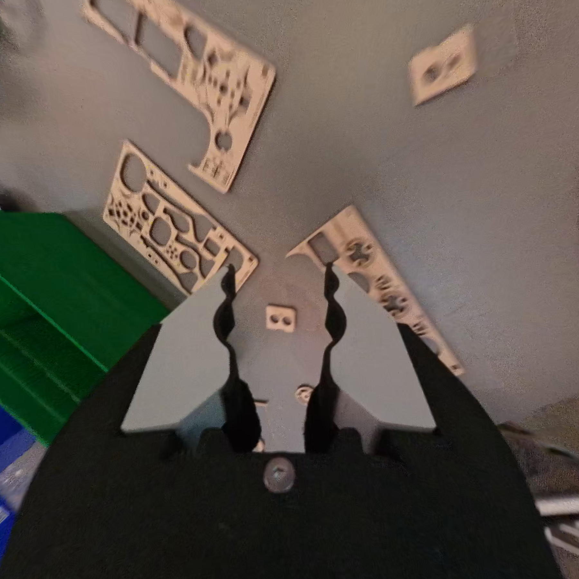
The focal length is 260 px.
> Determine the distance from the flat grey tabletop @ (409, 159) to the point at (214, 198). (in millimeters)
158
> I wonder if the point at (402, 65) is further away from the camera than the point at (181, 85).
Nope.
> Could you figure out which of the flat grey tabletop @ (409, 159) and the point at (358, 280) is farther away?
point at (358, 280)
> I'm trying to figure out if the point at (330, 355) or the point at (377, 18) is closer to the camera. Which?
point at (330, 355)
